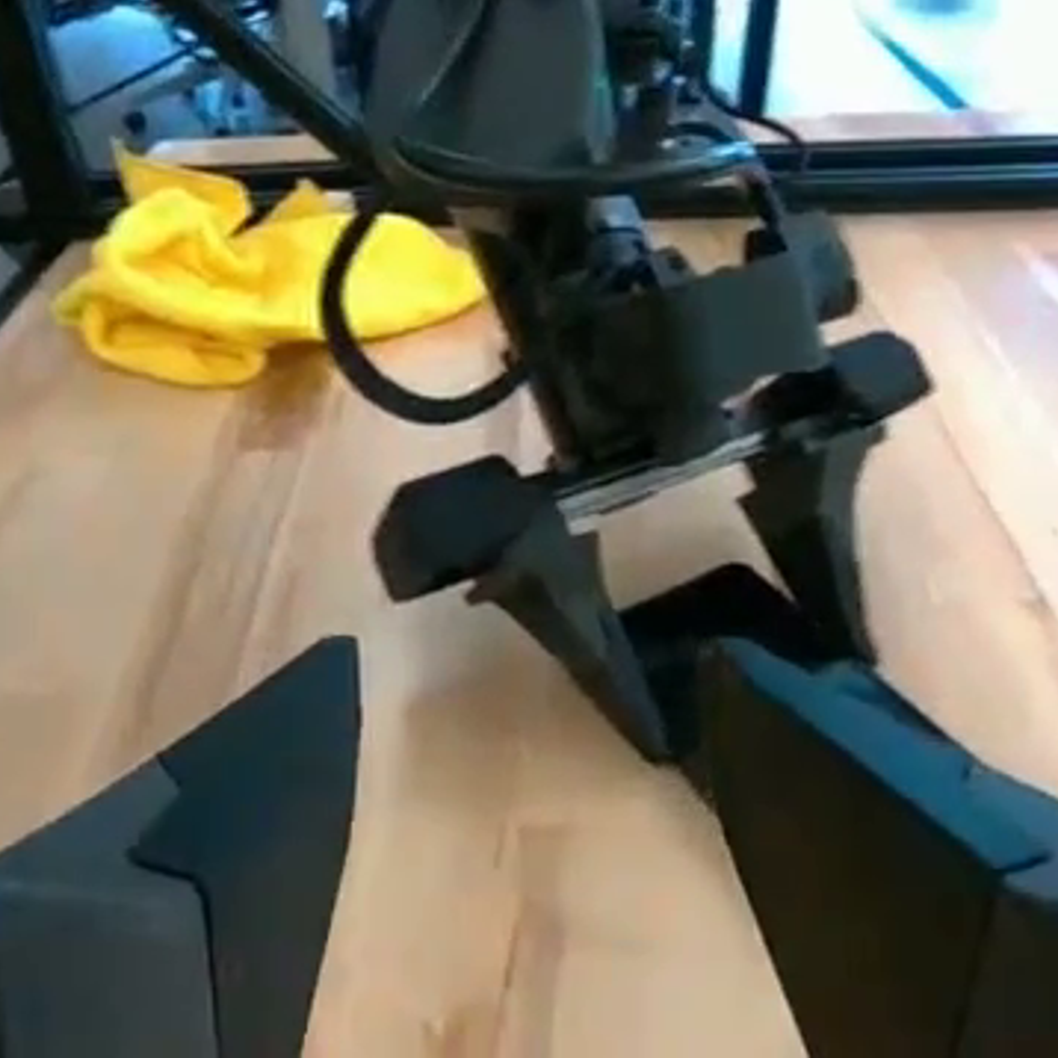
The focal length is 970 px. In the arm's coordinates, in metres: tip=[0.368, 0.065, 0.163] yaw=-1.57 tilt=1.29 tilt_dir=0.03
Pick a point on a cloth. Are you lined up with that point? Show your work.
Cloth: pixel (234, 261)
Going straight down, the gripper lands: below the image
Gap right in the image ~ -0.140 m
Gap up in the image ~ 0.408 m
Image right, in the arm's axes = (cos(yaw), sin(yaw)) = (cos(-1.57), sin(-1.57)) = (0.001, -1.000)
Image up, in the arm's axes = (-sin(yaw), cos(yaw)) = (1.000, 0.001)
Move = gap right * image right + gap up * image up = -0.140 * (0.001, -1.000) + 0.408 * (1.000, 0.001) = (0.408, 0.140) m
New position = tip + move = (0.368, 0.065) + (0.408, 0.140) = (0.776, 0.205) m
Length of the move = sqrt(0.408**2 + 0.140**2) = 0.431 m
Lined up (within 0.02 m)? 0.431 >= 0.02, so no
